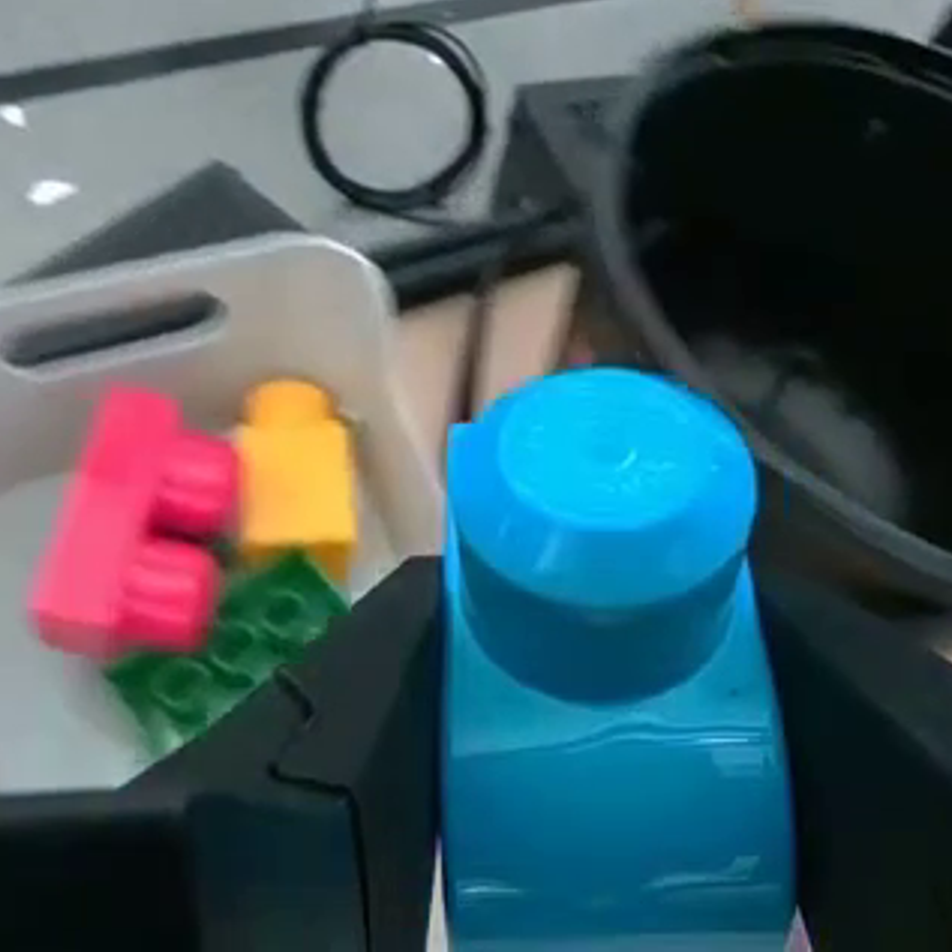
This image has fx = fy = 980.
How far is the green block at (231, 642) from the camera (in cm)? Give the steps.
Actual span ≈ 6.0 cm
Edge pixels: (133, 717), (320, 576)
Span in the image = √((320 - 133)² + (717 - 576)²) = 234 px
Distance from the camera = focal length · actual span / span in the image = 980 · 6.0 / 234 = 25.1 cm
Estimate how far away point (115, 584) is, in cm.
23.4
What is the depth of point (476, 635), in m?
0.088
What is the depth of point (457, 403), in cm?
34.1
